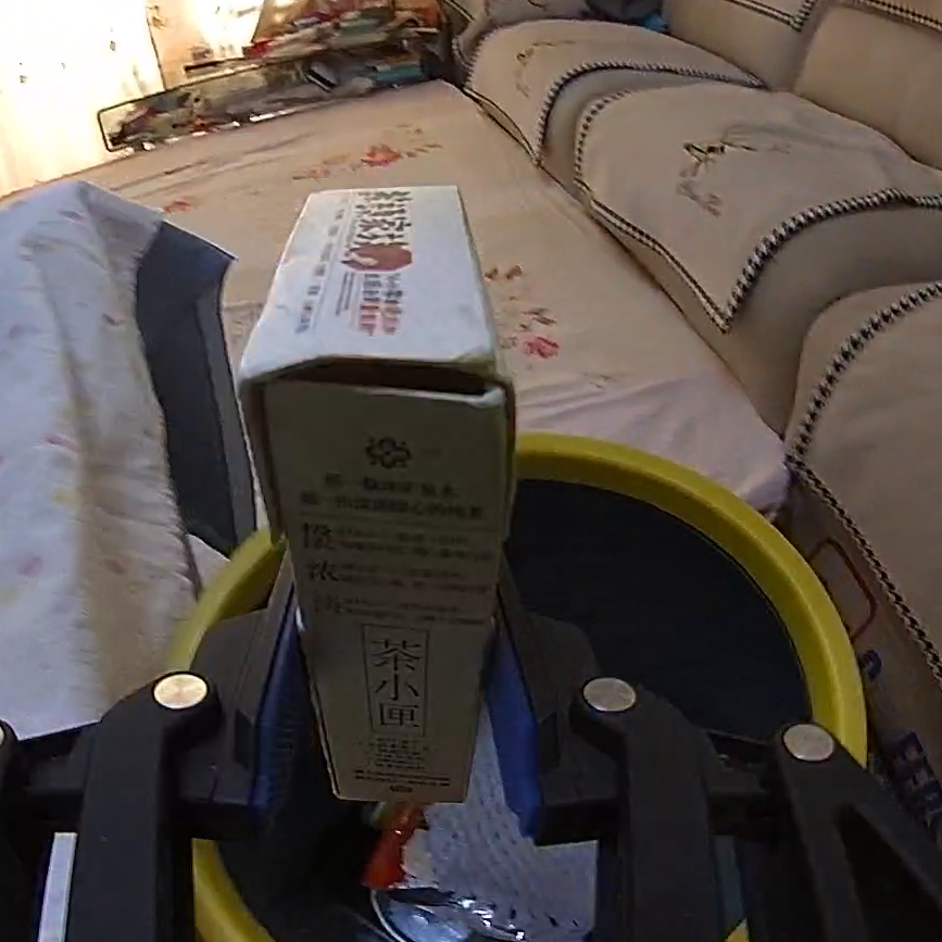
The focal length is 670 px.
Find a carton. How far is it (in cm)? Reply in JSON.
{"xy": [376, 396], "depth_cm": 7.0}
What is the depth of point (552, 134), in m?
1.33
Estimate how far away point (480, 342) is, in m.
0.07
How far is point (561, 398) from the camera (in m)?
0.94
